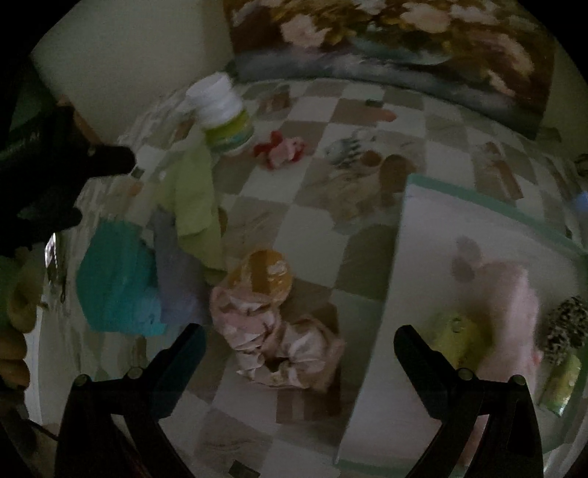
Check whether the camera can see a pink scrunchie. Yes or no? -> yes
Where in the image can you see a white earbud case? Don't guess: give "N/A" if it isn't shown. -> N/A
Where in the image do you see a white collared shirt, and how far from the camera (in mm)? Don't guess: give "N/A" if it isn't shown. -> N/A
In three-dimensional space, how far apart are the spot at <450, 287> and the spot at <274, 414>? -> 176 millimetres
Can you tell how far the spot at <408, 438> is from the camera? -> 119 millimetres
